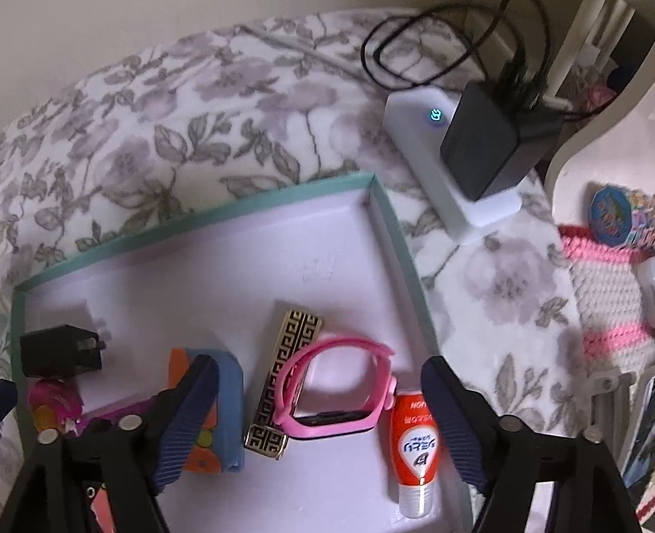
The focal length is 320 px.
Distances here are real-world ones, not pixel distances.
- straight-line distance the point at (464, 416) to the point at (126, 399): 19.7 centimeters
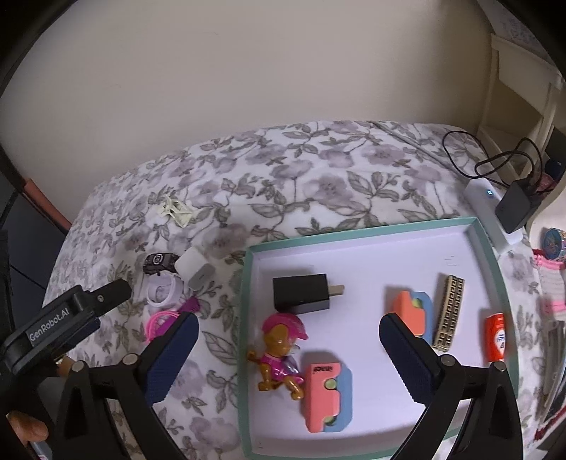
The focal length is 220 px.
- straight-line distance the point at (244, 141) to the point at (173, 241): 25.9 centimeters
